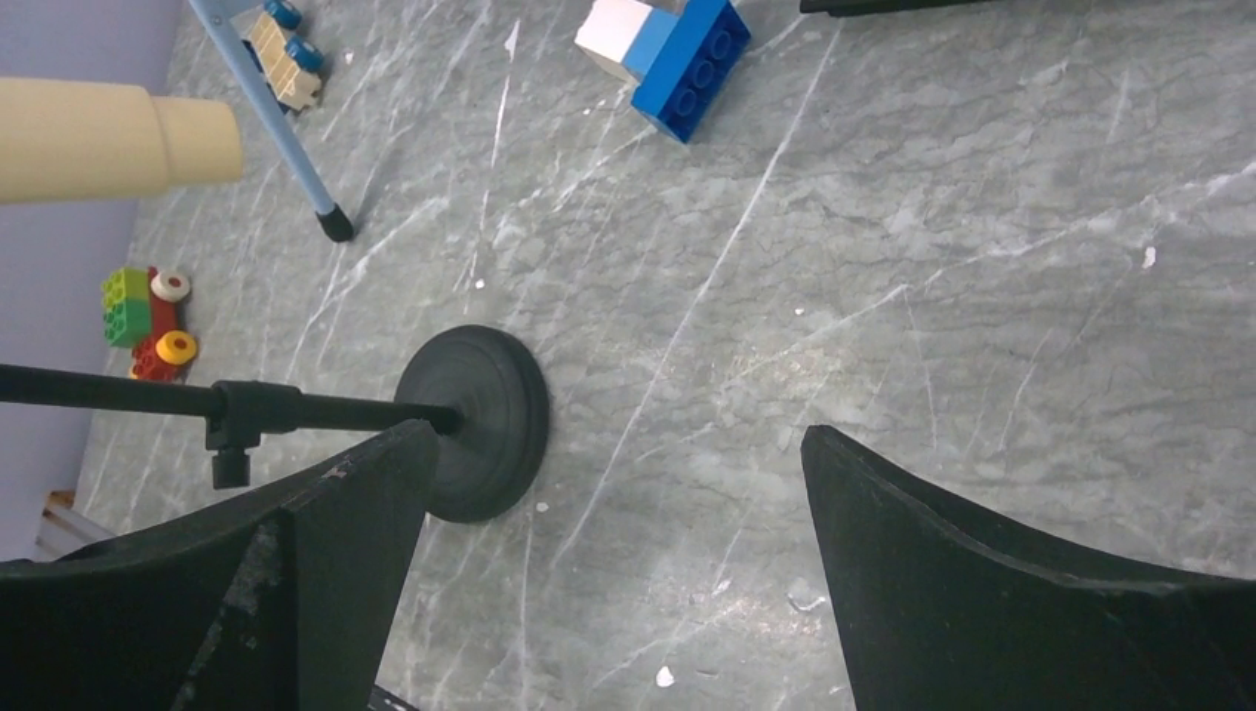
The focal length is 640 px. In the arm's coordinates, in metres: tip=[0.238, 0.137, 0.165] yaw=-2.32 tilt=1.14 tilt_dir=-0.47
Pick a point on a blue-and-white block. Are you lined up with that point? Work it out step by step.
Blue-and-white block: at (625, 30)
Where the gripper would land if lowered straight down: (814, 452)
Offset right in the image ≈ -0.074 m
Offset up in the image ≈ 0.215 m
Image right, in the arm's axes = (cos(yaw), sin(yaw)) = (cos(-2.32), sin(-2.32)) = (-0.681, -0.732)
Image up, in the arm's axes = (-sin(yaw), cos(yaw)) = (0.732, -0.681)
Move = offset right × image right + offset up × image up = -0.074 × (-0.681, -0.732) + 0.215 × (0.732, -0.681) = (0.208, -0.092) m
Target = tip + move = (0.238, 0.137) + (0.208, -0.092) = (0.446, 0.045) m
Length of the move = √(0.208² + (-0.092)²) = 0.227 m
Lined up (within 0.02 m)? 0.227 ≥ 0.02, so no
